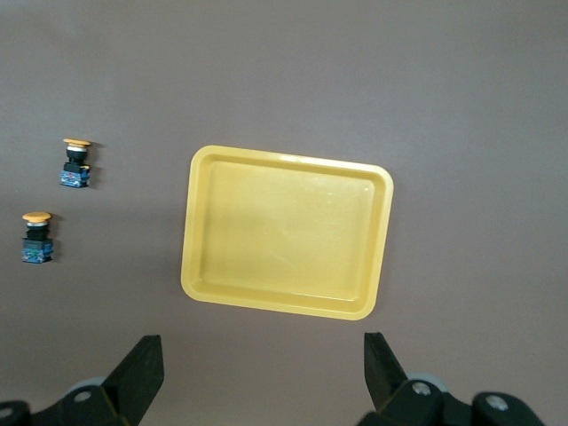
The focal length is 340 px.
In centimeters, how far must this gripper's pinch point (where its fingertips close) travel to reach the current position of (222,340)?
50.0

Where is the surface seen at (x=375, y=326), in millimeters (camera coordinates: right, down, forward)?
(160, 199, 609)

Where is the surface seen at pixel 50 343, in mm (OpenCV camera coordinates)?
(-440, 242, 634)

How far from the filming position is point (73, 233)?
2.002 ft

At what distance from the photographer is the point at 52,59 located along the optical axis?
57.7cm

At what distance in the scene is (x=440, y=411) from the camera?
0.314 ft

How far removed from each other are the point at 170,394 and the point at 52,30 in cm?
67.3

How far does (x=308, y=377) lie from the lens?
62.4 centimetres

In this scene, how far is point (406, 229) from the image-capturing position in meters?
0.589

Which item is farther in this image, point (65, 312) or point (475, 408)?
point (65, 312)

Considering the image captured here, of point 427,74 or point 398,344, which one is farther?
point 398,344

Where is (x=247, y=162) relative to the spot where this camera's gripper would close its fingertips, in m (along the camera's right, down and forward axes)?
(-0.055, -0.147, 0.419)

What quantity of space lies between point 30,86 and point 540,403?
41.61 inches

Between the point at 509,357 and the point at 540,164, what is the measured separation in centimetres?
34.1

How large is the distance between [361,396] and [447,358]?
0.169 metres

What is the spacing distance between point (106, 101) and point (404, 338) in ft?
2.176

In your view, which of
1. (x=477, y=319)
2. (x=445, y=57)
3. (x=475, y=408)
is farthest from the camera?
(x=477, y=319)

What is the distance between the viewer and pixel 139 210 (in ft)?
1.972

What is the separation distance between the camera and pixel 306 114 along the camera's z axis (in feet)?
1.881

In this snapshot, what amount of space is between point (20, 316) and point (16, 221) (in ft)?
0.582

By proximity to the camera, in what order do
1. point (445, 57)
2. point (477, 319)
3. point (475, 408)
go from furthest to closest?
1. point (477, 319)
2. point (445, 57)
3. point (475, 408)

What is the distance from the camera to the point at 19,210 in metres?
0.609

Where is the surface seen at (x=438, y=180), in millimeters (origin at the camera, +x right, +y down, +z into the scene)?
(258, -57, 578)

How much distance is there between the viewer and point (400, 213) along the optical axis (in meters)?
0.586

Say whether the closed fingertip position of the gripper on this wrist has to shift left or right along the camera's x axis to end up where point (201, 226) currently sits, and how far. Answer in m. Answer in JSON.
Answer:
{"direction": "left", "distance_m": 0.135}

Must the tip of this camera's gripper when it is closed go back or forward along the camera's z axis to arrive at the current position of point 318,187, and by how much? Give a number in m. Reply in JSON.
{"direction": "forward", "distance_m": 0.422}

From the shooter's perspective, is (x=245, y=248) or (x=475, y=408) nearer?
(x=475, y=408)
